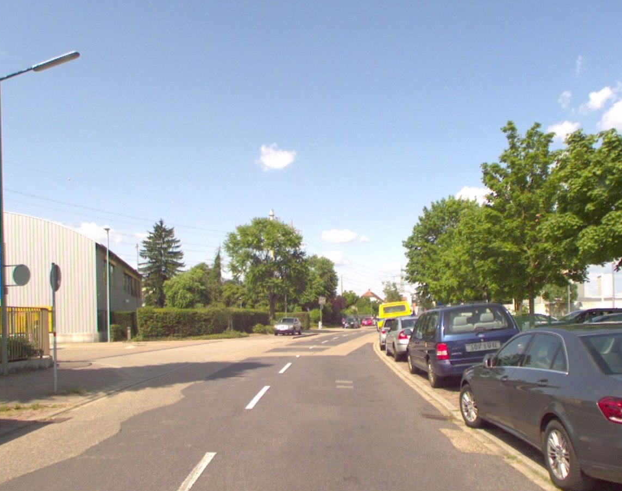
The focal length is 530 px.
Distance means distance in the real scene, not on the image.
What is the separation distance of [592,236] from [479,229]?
928 centimetres

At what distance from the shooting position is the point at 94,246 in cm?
3798

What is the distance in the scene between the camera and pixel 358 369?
14.5m

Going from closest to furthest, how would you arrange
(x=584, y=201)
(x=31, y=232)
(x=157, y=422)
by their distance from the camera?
1. (x=157, y=422)
2. (x=584, y=201)
3. (x=31, y=232)

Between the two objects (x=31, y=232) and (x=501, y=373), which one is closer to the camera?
(x=501, y=373)

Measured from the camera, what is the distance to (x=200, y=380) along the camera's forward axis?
12332 millimetres

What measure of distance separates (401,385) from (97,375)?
8354 millimetres

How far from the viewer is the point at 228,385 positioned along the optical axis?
1138cm

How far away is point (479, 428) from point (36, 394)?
28.3 ft

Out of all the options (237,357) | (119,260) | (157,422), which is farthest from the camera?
(119,260)

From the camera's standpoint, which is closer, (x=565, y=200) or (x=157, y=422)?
(x=157, y=422)

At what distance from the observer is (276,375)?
1317 cm

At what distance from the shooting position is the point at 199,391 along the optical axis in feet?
34.5

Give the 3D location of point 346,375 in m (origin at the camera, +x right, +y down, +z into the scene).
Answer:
(0.92, 3.33, 13.36)

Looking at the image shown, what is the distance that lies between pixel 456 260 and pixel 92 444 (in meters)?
29.8

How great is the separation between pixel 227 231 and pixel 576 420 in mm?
54472

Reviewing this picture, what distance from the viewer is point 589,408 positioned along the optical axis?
424 centimetres

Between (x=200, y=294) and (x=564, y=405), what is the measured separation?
74.4m

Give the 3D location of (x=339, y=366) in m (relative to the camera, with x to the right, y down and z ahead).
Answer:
(0.82, 3.56, 15.33)

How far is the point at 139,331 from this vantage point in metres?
38.9

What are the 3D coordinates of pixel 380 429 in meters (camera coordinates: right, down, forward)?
(0.92, 2.43, 6.82)

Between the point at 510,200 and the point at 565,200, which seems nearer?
the point at 565,200

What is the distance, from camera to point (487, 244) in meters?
22.8
